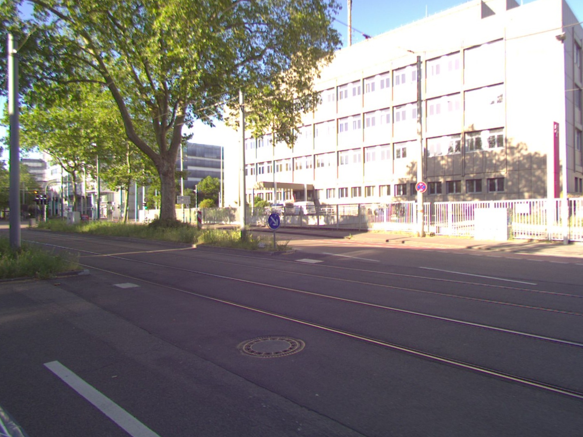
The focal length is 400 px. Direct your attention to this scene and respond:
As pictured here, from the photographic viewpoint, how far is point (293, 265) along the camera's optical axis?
1178cm

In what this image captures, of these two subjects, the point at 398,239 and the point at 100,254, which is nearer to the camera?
the point at 100,254

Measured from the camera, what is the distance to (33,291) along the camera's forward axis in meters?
8.16

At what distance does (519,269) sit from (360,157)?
150 ft

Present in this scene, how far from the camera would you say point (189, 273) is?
1046 centimetres

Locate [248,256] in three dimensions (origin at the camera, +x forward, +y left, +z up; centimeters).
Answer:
(1437, 148, -131)

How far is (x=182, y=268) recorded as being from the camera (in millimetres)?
11381

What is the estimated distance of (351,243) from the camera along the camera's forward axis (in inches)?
841

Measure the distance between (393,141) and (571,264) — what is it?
137 ft

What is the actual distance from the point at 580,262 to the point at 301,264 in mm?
8362

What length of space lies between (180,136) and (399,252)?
16675mm

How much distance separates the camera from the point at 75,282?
9.00 m

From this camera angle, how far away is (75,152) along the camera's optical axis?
37510 mm

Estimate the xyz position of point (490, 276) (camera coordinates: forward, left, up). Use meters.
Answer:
(9.06, -4.56, -1.28)

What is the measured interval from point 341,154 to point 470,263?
1921 inches

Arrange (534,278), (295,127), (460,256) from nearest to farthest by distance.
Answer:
1. (534,278)
2. (460,256)
3. (295,127)

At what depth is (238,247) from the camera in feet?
54.0

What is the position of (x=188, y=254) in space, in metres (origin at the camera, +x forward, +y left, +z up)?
(15.68, 3.92, -1.32)

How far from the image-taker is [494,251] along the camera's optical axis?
1594 centimetres

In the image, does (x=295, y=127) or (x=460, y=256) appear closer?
(x=460, y=256)

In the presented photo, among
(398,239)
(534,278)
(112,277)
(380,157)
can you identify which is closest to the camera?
(534,278)

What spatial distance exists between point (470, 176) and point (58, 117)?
41.4m

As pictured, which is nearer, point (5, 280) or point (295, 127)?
point (5, 280)
